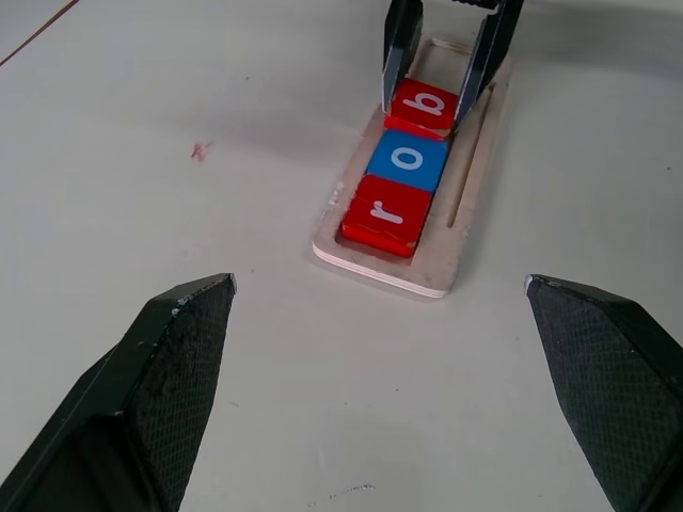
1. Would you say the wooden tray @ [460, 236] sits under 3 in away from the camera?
no
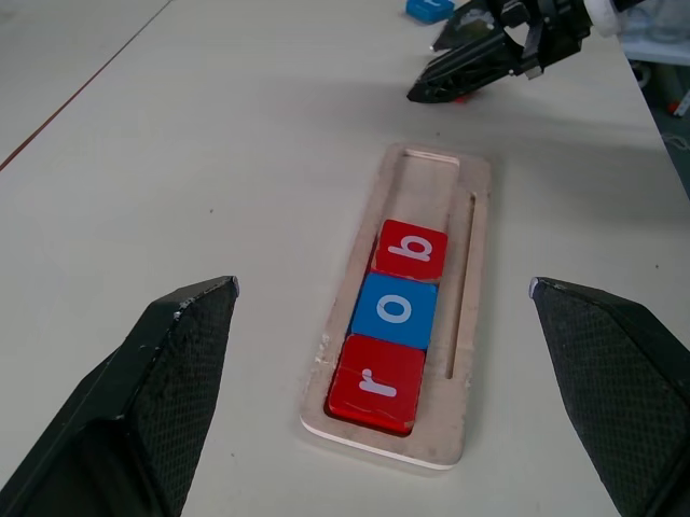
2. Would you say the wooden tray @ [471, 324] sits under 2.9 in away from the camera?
no
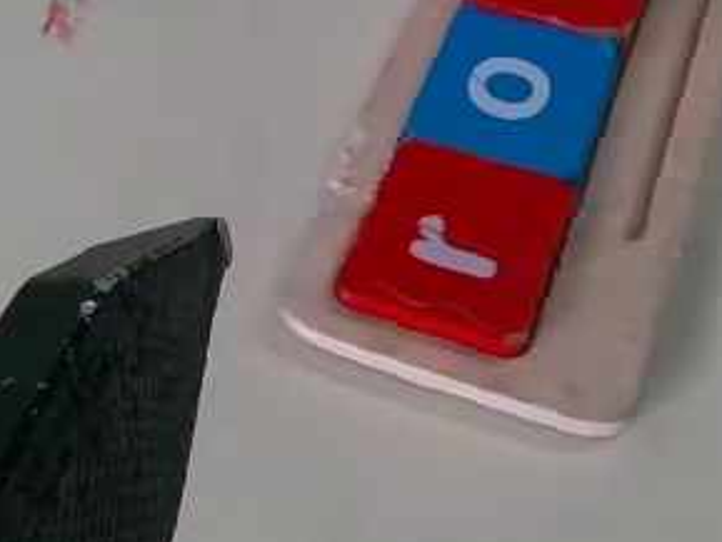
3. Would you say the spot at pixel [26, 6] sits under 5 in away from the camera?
no
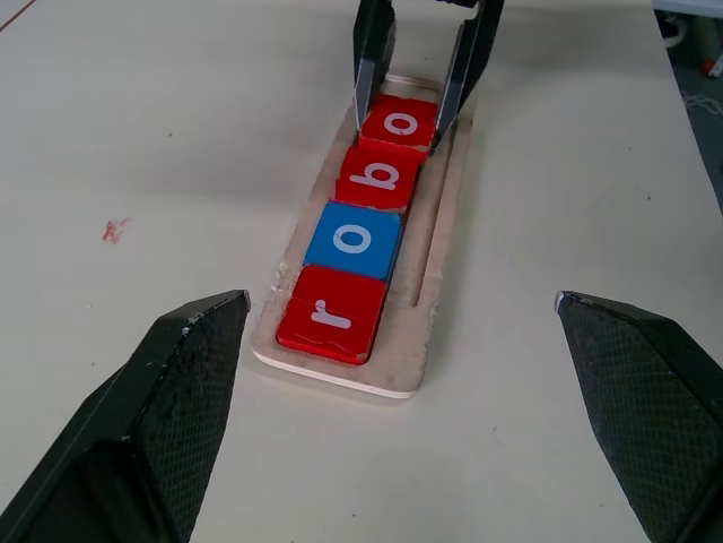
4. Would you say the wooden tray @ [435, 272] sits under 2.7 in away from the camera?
no
